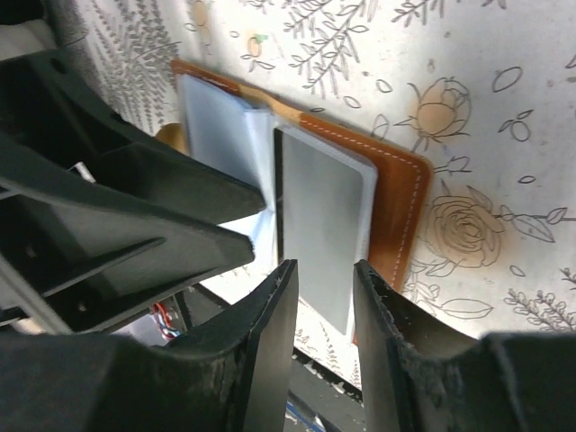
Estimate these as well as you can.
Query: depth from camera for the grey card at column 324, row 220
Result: Roughly 0.160 m.
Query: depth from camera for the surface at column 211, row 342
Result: Roughly 0.073 m.
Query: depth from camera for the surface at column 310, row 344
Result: Roughly 0.234 m.
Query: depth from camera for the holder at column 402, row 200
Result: Roughly 0.133 m.
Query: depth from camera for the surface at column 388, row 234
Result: Roughly 0.143 m.
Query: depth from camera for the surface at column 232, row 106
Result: Roughly 0.178 m.
